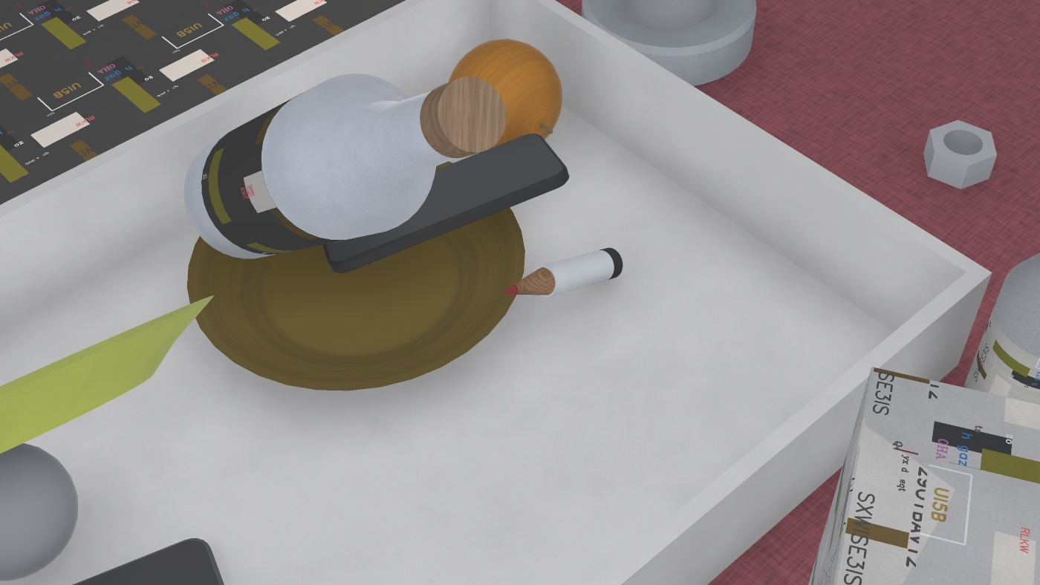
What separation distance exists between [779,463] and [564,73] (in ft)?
1.152

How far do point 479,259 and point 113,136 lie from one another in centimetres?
121.0

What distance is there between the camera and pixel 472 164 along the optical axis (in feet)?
2.530

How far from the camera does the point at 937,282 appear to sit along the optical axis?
67.4 centimetres

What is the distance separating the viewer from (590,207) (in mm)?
796

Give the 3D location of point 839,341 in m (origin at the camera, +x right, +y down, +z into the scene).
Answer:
(0.181, 0.028, 0.718)

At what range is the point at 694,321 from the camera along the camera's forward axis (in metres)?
0.730

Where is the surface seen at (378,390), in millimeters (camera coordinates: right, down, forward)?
(-78, 54, 700)

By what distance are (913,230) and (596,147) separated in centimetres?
23.4

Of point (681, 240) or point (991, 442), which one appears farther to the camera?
point (681, 240)

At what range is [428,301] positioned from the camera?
740 mm

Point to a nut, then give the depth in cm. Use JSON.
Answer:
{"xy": [960, 154], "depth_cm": 79.7}

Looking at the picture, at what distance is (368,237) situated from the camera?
0.731 meters

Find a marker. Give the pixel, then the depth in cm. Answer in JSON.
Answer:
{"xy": [570, 274], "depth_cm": 71.2}

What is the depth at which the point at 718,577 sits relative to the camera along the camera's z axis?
2.038 ft

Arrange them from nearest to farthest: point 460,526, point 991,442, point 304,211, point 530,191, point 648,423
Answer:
point 991,442 < point 304,211 < point 460,526 < point 648,423 < point 530,191

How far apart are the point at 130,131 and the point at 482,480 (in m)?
1.316

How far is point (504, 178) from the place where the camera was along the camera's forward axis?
2.436 ft

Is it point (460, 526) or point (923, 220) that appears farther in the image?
point (923, 220)
